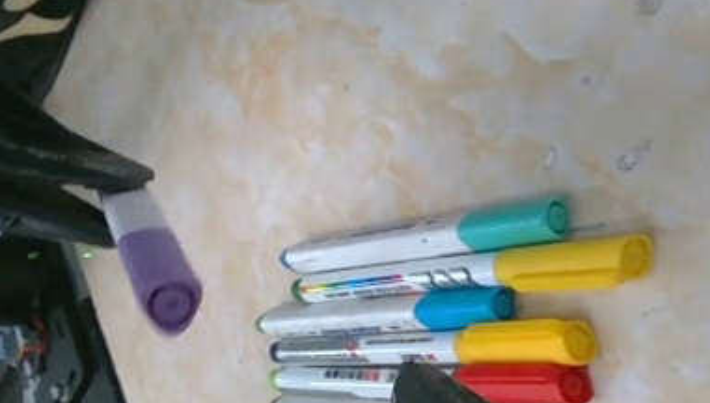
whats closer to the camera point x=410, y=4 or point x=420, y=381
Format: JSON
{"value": "point x=420, y=381"}

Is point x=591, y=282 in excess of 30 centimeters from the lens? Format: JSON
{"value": false}

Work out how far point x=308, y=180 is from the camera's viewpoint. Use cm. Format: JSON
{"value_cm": 32.2}

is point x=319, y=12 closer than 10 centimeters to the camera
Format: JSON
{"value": false}

